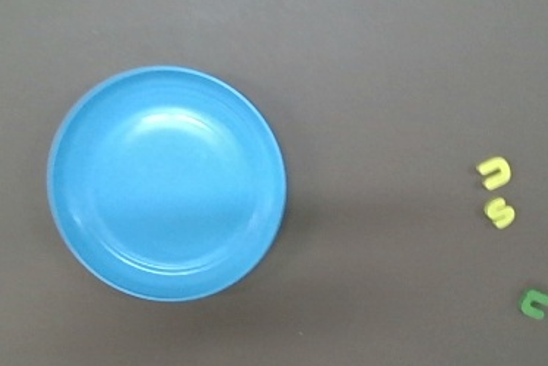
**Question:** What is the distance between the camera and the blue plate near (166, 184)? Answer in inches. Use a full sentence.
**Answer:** Along the camera's viewing axis, the blue plate near (166, 184) is 19.4 inches out.

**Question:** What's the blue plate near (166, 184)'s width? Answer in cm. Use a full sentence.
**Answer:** The breadth of the blue plate near (166, 184) is about 19.9 centimetres.

